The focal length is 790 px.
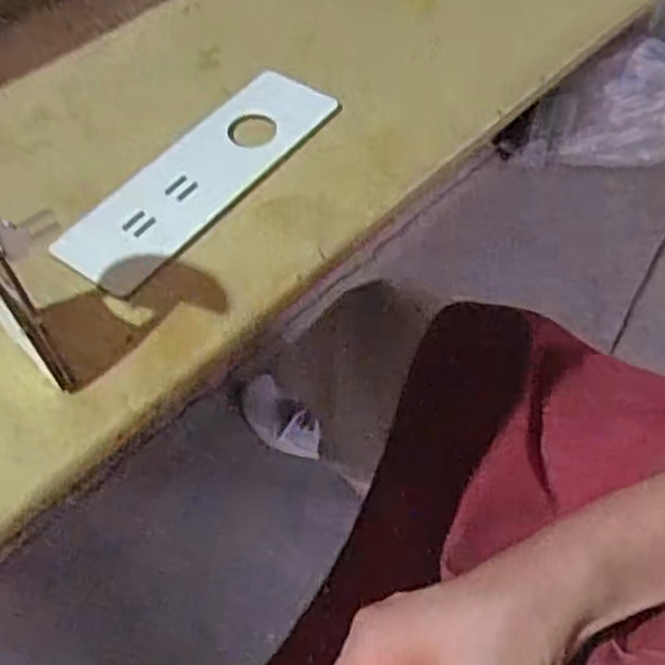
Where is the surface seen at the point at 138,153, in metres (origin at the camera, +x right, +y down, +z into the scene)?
(-0.091, -0.084, 0.371)

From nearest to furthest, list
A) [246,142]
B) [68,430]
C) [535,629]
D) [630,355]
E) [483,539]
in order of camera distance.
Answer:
[68,430] → [535,629] → [246,142] → [483,539] → [630,355]

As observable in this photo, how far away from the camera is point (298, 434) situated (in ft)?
3.427

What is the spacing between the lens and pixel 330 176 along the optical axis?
0.359 meters

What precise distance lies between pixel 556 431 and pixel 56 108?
0.333 meters

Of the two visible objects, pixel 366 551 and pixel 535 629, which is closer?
pixel 535 629

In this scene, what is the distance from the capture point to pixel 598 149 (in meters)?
1.344

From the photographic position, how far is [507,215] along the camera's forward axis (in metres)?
1.294

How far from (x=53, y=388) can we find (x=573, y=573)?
0.705 ft

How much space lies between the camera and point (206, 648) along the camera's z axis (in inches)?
39.96

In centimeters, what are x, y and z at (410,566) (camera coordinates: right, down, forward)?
(5.2, 15.7, 52.4)

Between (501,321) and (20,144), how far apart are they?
1.061 ft

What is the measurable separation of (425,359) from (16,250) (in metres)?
0.327

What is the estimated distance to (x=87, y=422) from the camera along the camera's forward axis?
0.933 feet

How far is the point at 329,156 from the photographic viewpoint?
366 mm

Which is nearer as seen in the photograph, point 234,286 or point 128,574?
point 234,286

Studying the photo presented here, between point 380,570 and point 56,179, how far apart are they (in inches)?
12.68

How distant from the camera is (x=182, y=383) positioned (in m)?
0.300

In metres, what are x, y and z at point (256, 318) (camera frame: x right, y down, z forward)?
(-0.030, -0.005, 0.313)

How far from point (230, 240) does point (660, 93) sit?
117.6 cm

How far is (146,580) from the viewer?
1007 mm

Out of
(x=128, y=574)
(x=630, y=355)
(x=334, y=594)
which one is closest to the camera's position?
(x=334, y=594)

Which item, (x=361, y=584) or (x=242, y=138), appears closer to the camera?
(x=242, y=138)
